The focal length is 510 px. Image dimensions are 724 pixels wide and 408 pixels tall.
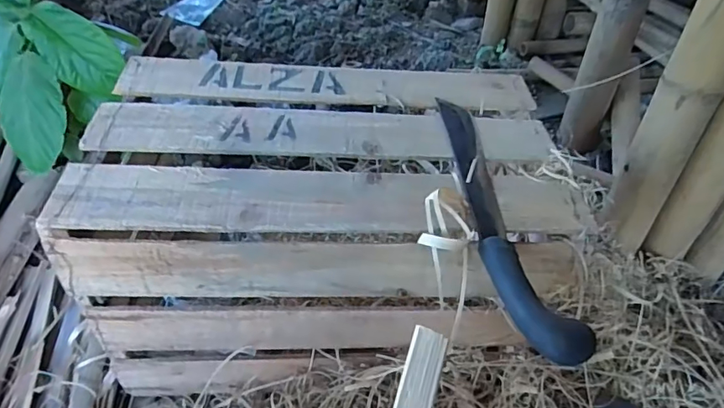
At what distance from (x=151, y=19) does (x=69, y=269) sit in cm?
121.2

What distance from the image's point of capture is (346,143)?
633 millimetres

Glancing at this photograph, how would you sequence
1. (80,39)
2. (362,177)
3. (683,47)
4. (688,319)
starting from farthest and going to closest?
(80,39)
(688,319)
(683,47)
(362,177)

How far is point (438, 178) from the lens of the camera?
596 mm

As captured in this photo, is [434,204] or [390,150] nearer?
[434,204]

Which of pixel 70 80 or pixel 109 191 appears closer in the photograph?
pixel 109 191

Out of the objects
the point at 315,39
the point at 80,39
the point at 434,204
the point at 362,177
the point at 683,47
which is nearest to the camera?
the point at 434,204

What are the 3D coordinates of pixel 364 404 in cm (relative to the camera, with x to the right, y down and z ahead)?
(0.3, 26.3, 66.4)

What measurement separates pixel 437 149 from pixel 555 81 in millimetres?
887

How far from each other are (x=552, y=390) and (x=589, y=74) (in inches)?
31.09

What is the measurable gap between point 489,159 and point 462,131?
5.5cm

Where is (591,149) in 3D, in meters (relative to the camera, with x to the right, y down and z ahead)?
(0.593, -0.142, 1.318)

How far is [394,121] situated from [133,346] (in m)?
0.447

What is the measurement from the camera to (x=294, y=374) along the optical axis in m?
0.712

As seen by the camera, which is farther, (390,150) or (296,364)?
(296,364)

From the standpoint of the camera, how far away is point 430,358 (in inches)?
9.01

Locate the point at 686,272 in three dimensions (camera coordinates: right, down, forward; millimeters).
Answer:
(589, 124, 924)

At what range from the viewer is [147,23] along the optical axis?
5.039 feet

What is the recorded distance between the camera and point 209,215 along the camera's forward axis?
0.537m

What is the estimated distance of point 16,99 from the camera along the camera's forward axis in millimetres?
911

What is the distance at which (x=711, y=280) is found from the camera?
94.4 centimetres

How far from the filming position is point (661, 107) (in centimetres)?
74.5

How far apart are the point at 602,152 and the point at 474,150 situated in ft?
2.608
